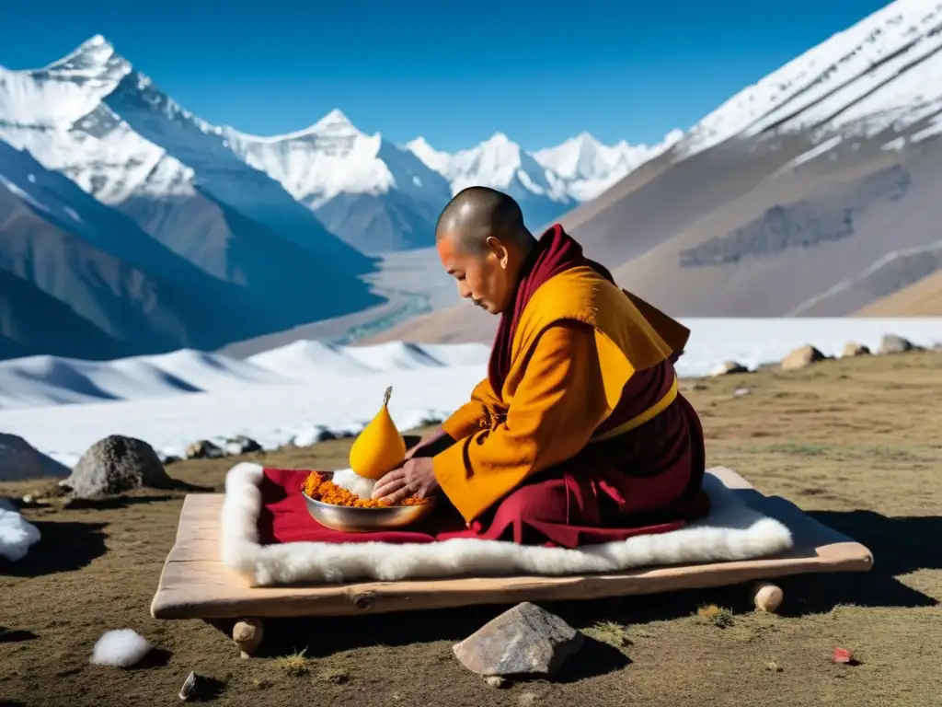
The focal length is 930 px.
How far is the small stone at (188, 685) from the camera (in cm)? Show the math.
Edge pixels: (194, 671), (182, 701)
Actual size ≈ 10.1 cm
Apparent size = √((194 − 182)² + (701 − 671)²) = 32 px
Depth = focal length × actual size ÷ apparent size = 930 × 10.1 ÷ 32 = 293.5 cm
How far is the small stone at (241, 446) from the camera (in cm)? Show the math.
Edge pixels: (224, 448), (259, 443)
Actual size ≈ 33.8 cm
Apparent size = √((259 − 224)² + (448 − 443)²) = 35 px
Depth = focal length × actual size ÷ apparent size = 930 × 33.8 ÷ 35 = 898.1 cm
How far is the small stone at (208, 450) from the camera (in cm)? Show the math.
Edge pixels: (184, 455), (226, 454)
Actual size ≈ 38.6 cm
Apparent size = √((226 − 184)² + (455 − 454)²) = 42 px
Depth = focal length × actual size ÷ apparent size = 930 × 38.6 ÷ 42 = 854.7 cm
